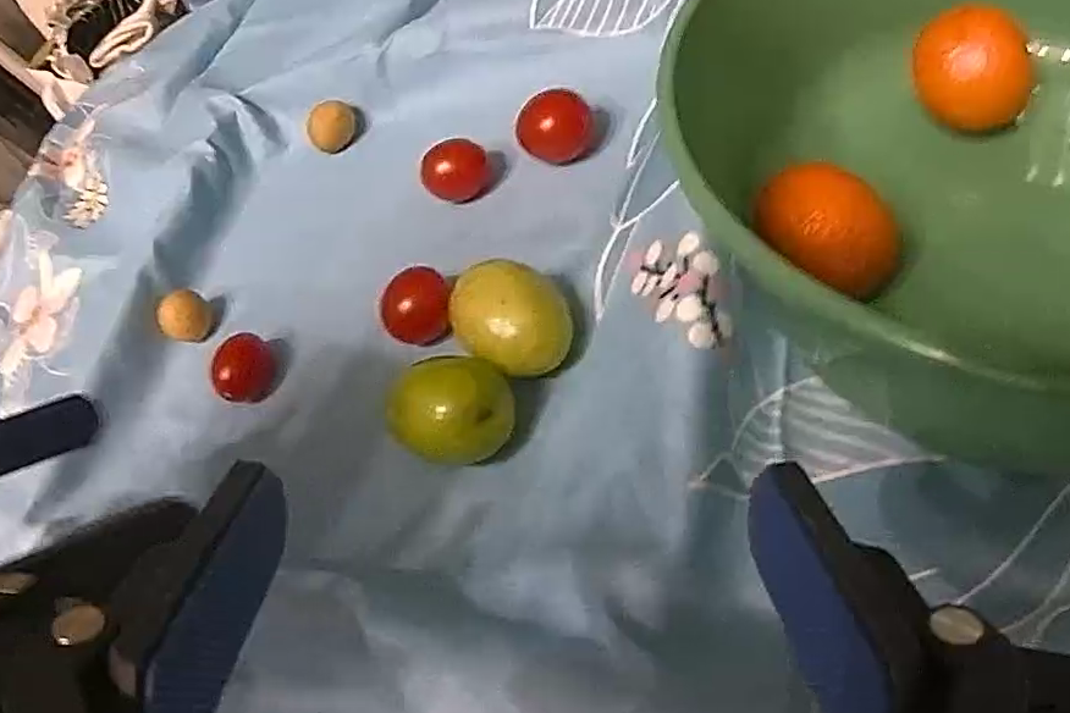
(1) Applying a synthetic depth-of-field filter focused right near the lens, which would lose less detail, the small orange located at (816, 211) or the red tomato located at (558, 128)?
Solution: The small orange.
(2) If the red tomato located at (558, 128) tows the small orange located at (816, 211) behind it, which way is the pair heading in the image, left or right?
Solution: Left.
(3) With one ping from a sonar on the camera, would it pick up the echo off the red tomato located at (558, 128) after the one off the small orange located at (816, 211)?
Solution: Yes.
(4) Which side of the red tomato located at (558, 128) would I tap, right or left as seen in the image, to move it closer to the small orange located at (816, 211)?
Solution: Left.
